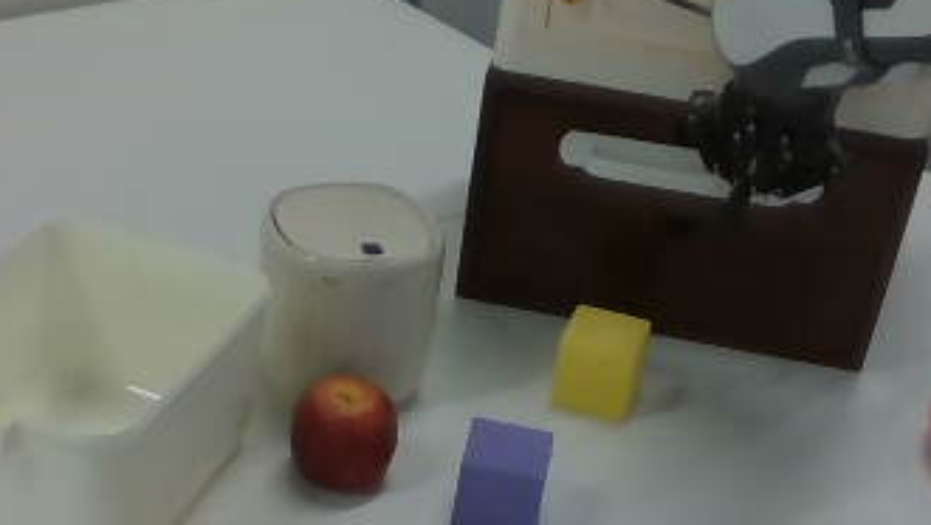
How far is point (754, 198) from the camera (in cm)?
130.5
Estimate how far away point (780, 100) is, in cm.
119.5
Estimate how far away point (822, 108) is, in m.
1.200
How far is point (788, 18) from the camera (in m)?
0.984
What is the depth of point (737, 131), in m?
1.261
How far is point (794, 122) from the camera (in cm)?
120.6
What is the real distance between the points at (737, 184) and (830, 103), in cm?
11.5
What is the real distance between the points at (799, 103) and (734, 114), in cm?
6.8
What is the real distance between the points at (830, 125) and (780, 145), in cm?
4.0
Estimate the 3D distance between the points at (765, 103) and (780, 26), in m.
0.215
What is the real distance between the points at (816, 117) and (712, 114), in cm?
8.8
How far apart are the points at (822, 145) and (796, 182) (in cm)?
3.9
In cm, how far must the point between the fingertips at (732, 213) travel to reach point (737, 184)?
4.1
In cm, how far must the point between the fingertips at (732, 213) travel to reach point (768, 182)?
5.1
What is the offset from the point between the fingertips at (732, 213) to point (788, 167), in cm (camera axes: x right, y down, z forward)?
3.3, -2.9, -4.2
